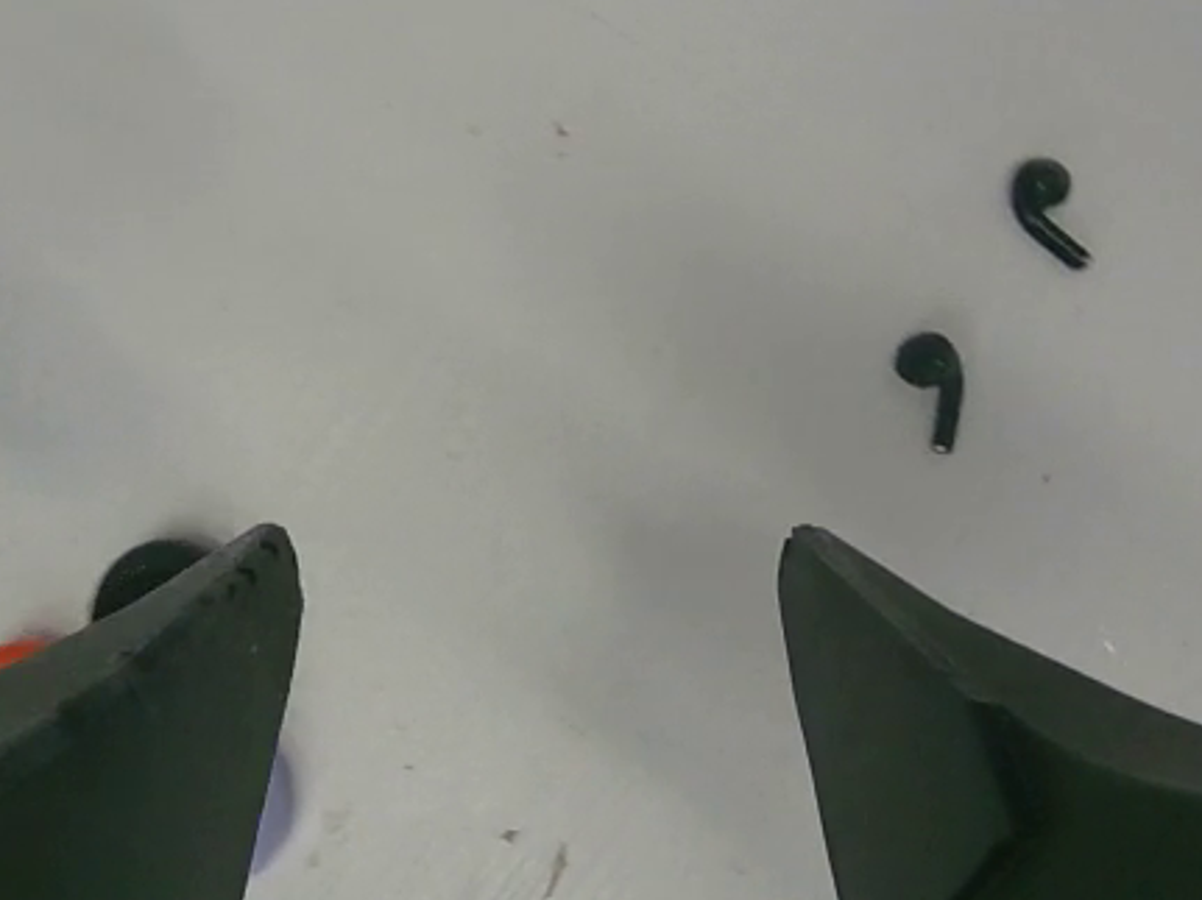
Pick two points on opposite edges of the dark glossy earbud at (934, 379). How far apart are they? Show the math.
Real size ≈ 2.7 cm
Edge pixels: (913, 335), (957, 425)
Size in pixels = √((957 - 913)² + (425 - 335)²) = 100 px
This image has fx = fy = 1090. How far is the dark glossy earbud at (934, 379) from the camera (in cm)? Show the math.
Distance = focal length · real size / size in pixels = 1090 · 2.7 / 100 = 29.4 cm
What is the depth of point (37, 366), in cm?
35.9
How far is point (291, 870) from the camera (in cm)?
32.2
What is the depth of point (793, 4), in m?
0.319
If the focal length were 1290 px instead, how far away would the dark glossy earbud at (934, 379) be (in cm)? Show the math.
Distance = focal length · real size / size in pixels = 1290 · 2.7 / 100 = 34.8 cm
